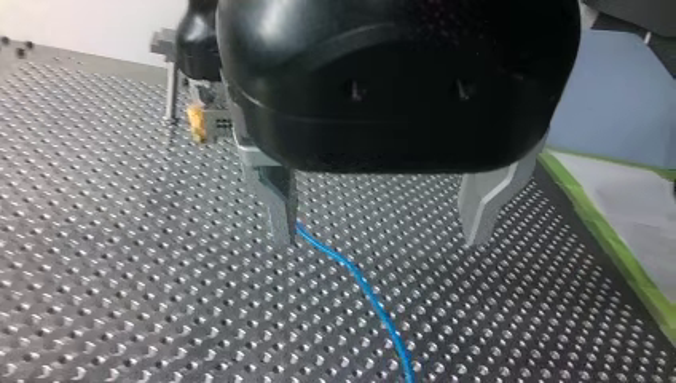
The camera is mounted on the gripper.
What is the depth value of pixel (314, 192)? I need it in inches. 22.0in
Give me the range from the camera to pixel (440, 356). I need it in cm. 40.3cm
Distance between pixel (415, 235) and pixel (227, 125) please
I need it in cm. 27.2cm
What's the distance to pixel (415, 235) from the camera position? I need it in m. 0.537m
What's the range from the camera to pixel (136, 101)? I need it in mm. 625mm
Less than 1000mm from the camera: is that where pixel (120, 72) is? Yes
